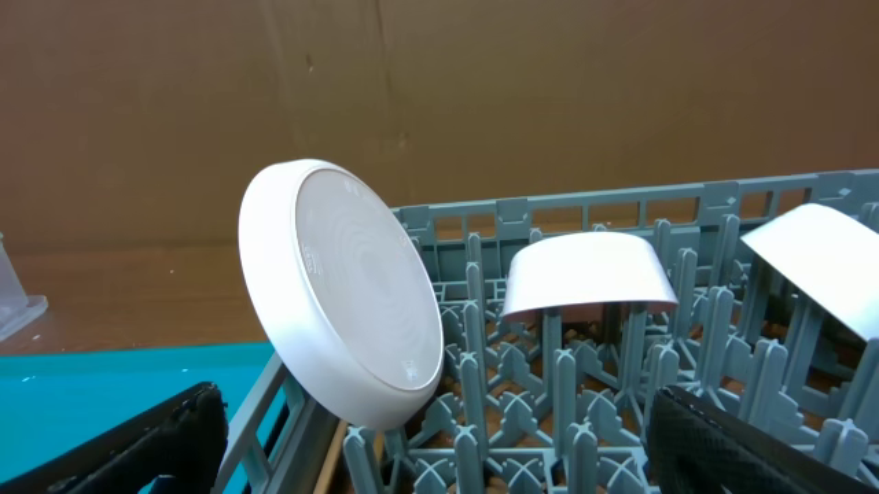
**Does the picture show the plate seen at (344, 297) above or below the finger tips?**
above

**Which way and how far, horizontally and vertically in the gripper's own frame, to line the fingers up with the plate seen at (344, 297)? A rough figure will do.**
left 5 cm, then down 6 cm

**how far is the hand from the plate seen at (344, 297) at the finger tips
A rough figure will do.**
roughly 16 cm

